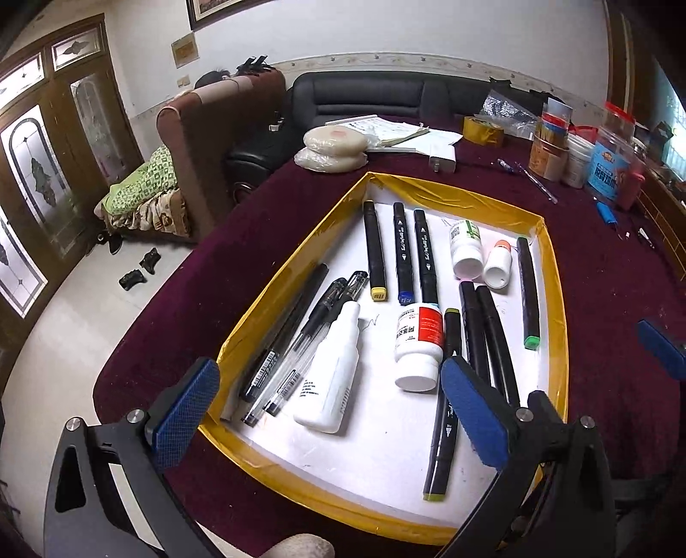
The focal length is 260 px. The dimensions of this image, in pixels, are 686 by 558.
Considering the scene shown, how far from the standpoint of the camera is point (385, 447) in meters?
0.145

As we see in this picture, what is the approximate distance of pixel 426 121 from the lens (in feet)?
1.995

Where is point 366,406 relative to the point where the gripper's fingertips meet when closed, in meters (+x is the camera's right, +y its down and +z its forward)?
(0.026, 0.050, 0.036)

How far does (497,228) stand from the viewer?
26.9 cm

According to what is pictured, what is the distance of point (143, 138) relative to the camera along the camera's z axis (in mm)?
2207

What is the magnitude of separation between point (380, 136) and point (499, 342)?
1.565 feet

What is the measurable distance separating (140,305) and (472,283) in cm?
166.8

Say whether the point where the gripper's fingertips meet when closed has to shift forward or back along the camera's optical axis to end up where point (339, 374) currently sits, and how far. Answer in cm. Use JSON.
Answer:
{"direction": "forward", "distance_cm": 3.6}

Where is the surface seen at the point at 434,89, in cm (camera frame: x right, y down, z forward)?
(58.6, -108.0, 109.8)

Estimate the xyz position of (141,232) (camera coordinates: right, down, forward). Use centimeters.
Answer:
(-144.8, -38.9, 163.9)

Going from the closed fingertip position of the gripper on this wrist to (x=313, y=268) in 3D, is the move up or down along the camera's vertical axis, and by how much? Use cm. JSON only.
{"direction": "up", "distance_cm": 4.8}

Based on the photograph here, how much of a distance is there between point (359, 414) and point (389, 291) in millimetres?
111

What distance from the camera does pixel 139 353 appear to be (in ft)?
0.664

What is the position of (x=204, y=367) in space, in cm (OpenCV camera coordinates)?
(-5.0, 3.4, 9.3)

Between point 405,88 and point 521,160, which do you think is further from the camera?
point 405,88

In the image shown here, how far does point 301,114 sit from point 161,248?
4.355 feet

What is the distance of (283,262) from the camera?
272 mm

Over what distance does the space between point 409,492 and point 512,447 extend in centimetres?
11.0

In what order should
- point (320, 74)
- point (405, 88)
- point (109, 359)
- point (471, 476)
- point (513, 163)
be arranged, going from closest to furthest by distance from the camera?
point (471, 476) < point (109, 359) < point (513, 163) < point (405, 88) < point (320, 74)

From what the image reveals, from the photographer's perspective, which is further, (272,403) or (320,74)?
(320,74)

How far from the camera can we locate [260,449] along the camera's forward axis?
14.7 centimetres

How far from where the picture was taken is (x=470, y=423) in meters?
0.076

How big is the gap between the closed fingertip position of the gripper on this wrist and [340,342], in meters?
0.054

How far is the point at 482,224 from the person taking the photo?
278 mm

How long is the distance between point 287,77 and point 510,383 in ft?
6.858

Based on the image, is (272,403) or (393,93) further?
(393,93)

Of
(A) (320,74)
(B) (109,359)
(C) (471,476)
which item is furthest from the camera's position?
(A) (320,74)
